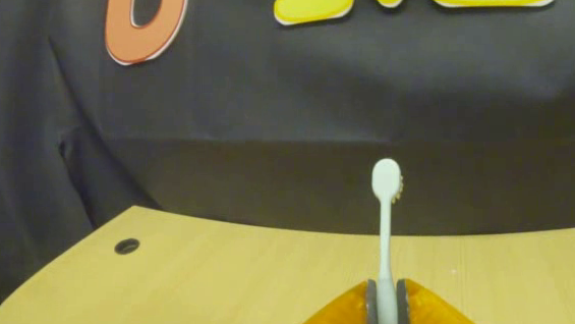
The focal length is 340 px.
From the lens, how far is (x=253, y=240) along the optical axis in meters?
0.466

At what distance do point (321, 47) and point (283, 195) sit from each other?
231mm

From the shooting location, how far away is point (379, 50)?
1.073 feet

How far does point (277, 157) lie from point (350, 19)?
0.214 m

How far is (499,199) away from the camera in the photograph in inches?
13.34

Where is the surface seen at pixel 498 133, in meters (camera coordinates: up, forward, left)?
(0.036, 0.305, -0.222)

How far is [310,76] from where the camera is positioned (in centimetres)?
37.4

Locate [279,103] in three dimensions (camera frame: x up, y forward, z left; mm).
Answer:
(80, 405, 12)

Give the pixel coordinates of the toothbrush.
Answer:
[386,225]

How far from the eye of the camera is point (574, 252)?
0.846ft

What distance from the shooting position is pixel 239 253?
17.30 inches

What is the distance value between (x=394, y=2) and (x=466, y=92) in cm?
13.3

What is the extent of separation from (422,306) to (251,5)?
400 mm

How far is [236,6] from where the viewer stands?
38.7 centimetres

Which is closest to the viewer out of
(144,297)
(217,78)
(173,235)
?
(144,297)

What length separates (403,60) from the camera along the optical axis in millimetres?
319

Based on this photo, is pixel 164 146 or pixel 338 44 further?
pixel 164 146

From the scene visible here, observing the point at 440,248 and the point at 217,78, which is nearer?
the point at 440,248
